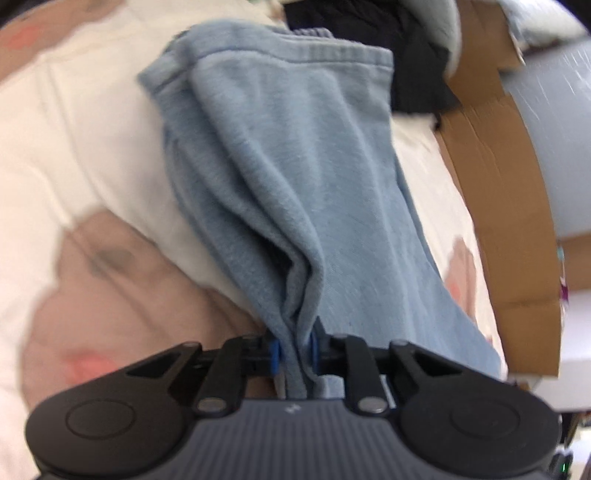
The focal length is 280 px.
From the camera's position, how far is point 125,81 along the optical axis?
0.145 m

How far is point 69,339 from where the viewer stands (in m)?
0.111

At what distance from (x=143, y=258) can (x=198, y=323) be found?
53 mm

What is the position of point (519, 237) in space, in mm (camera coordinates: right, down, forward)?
(526, -52, 476)

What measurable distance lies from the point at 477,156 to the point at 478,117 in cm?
9.5

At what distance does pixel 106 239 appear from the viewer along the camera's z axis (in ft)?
0.442

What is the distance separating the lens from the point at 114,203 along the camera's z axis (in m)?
0.139

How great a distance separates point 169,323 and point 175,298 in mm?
16

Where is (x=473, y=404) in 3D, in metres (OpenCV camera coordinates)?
(0.045, 0.037, 0.051)

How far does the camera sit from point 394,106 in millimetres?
289

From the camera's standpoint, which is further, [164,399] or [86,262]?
[86,262]

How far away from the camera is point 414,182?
0.340 metres

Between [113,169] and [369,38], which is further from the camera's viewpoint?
[369,38]

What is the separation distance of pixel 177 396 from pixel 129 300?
0.100 meters

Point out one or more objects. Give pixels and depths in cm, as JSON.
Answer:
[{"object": "cream bedspread", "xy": [92, 155], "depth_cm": 13.1}]

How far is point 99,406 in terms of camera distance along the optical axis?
4.8 centimetres

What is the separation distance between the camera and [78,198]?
0.407 ft

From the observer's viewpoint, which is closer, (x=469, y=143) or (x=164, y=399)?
(x=164, y=399)
